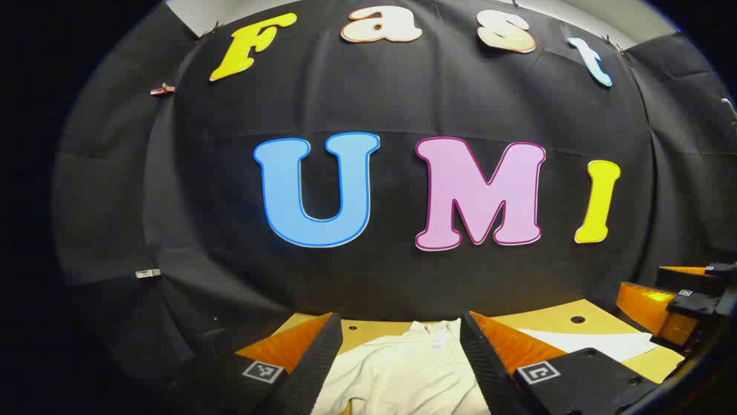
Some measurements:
How much distance separates the camera from the white garment at (404, 384)?
(1) 174.3 cm (2) 36.4 cm (3) 103.4 cm (4) 61.3 cm
-> (2) 36.4 cm
Give the depth of the spot at (373, 198) relative to the camera.
(1) 81.6 cm (2) 56.5 cm
-> (2) 56.5 cm
Calculate the distance from the spot at (452, 288) to the white garment at (404, 384).
(1) 50.2 cm (2) 32.8 cm
-> (2) 32.8 cm
